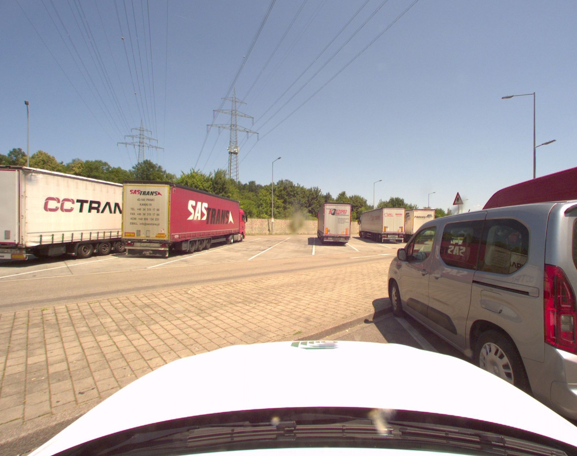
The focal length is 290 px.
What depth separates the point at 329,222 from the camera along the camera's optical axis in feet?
86.9

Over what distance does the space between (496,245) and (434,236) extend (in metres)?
0.88

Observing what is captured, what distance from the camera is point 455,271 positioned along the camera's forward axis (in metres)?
3.01

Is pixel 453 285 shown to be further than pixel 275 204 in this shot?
No

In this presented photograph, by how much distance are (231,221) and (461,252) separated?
79.3ft

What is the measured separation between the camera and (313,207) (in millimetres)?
58966

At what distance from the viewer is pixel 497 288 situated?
7.60 feet

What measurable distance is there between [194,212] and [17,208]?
8.03m

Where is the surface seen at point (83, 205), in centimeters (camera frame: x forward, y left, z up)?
(1520, 1011, 108)

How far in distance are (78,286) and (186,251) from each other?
931cm

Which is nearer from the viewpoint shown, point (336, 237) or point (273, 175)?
point (336, 237)

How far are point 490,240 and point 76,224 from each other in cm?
1726

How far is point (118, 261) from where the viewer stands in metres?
15.0

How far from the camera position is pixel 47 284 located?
29.9 ft

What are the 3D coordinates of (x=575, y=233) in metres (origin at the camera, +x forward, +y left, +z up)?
(2.14, -2.31, -0.04)

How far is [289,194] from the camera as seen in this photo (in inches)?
2286

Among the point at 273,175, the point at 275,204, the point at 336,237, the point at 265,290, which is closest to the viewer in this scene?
the point at 265,290

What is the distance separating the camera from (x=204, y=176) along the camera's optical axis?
152 ft

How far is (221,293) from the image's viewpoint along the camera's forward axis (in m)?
6.62

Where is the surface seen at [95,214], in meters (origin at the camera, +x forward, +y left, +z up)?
(16.06, 10.05, 0.69)

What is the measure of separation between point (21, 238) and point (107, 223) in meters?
4.61

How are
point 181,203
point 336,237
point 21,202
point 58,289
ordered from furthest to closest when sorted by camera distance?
point 336,237 → point 181,203 → point 21,202 → point 58,289

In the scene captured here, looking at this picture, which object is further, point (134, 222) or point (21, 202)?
point (134, 222)
